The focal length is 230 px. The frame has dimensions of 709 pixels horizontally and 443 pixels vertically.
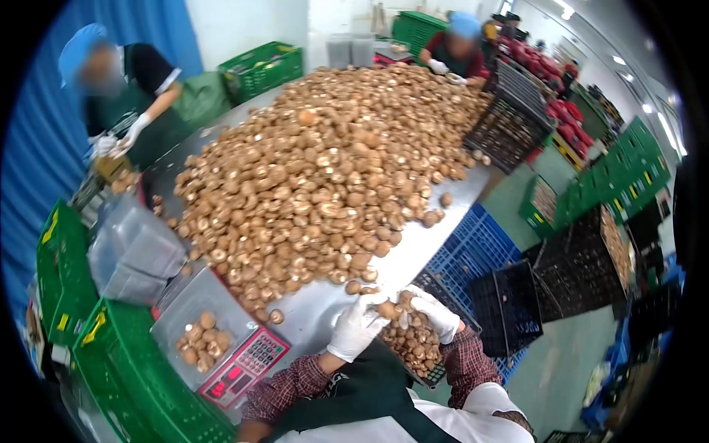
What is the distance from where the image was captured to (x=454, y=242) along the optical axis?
1.40 meters

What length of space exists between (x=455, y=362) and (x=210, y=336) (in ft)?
1.68

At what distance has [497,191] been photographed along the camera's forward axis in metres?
1.89

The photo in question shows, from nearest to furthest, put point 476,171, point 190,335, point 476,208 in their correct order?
point 190,335, point 476,171, point 476,208

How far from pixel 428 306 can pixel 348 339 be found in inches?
5.88

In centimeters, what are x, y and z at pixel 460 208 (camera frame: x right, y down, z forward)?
(42.4, -1.5, 76.0)

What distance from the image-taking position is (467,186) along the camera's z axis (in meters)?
0.81

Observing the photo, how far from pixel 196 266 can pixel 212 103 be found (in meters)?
1.22

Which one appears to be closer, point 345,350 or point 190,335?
point 345,350

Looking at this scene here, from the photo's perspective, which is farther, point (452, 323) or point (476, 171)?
point (476, 171)

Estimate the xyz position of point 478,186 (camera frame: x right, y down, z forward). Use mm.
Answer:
(553, -110, 822)

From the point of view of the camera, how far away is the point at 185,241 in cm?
60.3

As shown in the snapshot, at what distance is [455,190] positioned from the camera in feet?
2.60

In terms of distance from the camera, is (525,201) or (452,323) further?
(525,201)

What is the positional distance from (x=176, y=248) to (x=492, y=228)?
1888 mm

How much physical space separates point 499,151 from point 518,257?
1093mm

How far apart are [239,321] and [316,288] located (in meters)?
0.23

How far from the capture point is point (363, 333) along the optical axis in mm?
346

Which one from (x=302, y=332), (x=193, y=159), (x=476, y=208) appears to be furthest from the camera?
(x=476, y=208)

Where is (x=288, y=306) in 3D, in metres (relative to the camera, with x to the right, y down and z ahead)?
(-0.154, 0.256, 0.573)

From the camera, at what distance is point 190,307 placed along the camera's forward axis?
430 mm

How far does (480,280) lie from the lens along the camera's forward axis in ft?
3.96

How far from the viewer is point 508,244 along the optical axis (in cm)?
145.4
